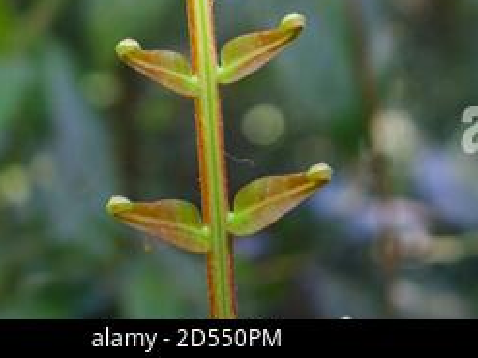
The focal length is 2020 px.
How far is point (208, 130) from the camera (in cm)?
45.0
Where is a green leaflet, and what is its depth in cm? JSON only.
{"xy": [165, 221], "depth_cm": 46.3}
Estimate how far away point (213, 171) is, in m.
0.449
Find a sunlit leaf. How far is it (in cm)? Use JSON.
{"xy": [273, 198], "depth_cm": 46.7}
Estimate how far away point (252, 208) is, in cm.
46.7
